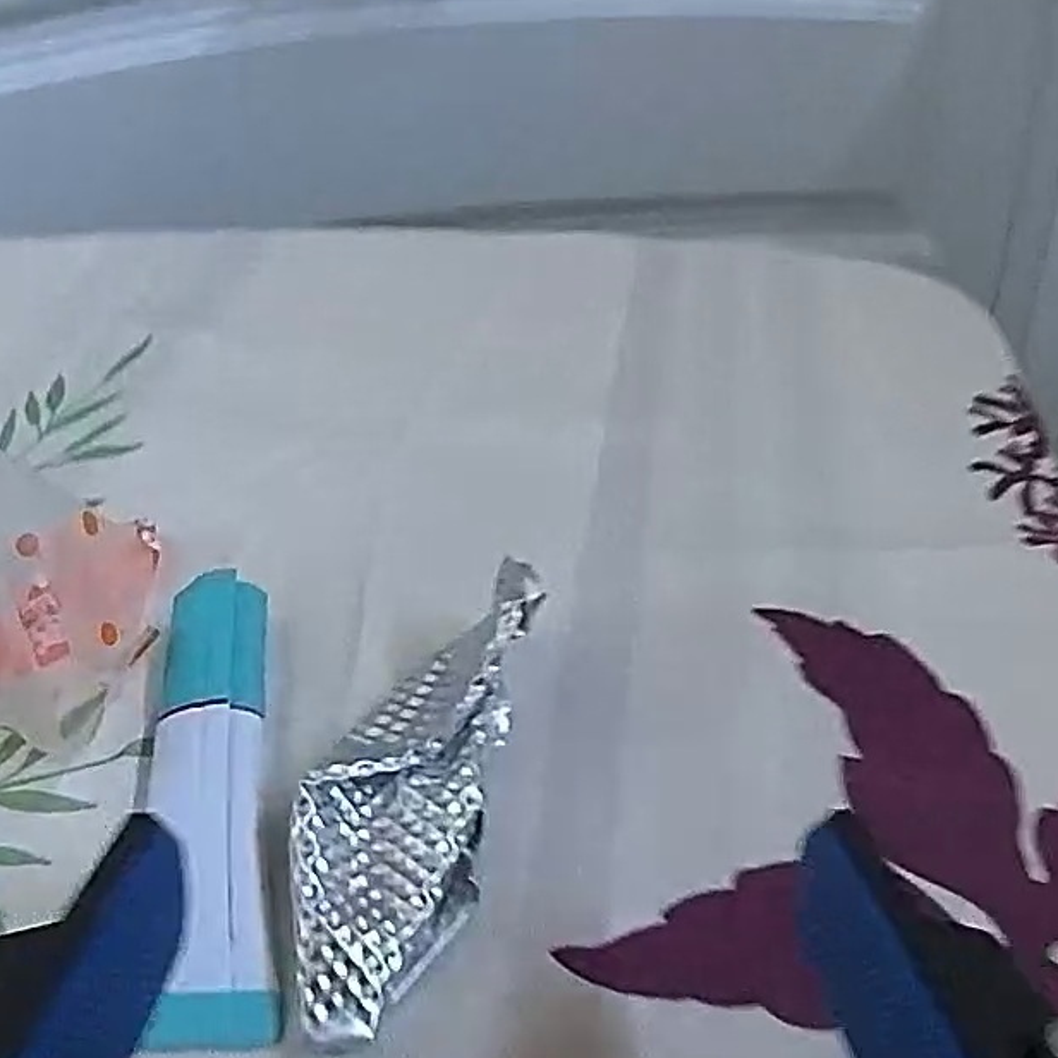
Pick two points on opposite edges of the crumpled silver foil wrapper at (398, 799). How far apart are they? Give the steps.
Physical span: about 2.8 cm
Edges: (303, 778), (485, 819)
Span in pixels = sqrt((485 - 303)^2 + (819 - 778)^2) = 187 px
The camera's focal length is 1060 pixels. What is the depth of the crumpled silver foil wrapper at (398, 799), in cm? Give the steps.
Depth = focal length * physical span / span in pixels = 1060 * 2.8 / 187 = 15.9 cm
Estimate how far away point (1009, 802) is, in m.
0.160
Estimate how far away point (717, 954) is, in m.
0.145
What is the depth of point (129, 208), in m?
0.553
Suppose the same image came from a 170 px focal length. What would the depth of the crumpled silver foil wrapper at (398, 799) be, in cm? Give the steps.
Depth = focal length * physical span / span in pixels = 170 * 2.8 / 187 = 2.5 cm
